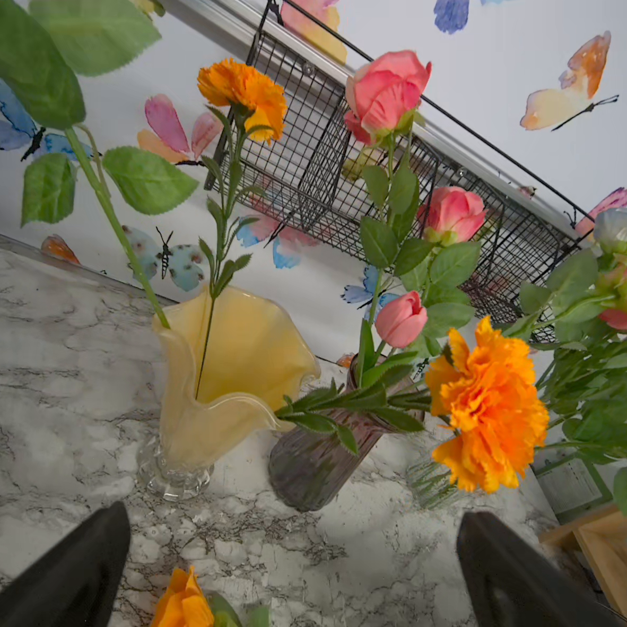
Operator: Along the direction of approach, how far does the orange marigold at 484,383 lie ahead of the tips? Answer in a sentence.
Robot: To be level with the orange marigold at 484,383, the gripper must still advance 6.8 centimetres.
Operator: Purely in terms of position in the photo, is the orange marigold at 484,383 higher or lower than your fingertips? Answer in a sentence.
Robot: In the photo, the orange marigold at 484,383 appears higher than the fingertips.
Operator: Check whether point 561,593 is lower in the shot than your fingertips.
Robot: Yes.
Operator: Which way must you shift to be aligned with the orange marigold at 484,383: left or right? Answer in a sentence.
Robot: In the photo, the orange marigold at 484,383 is found to the right of the gripper.
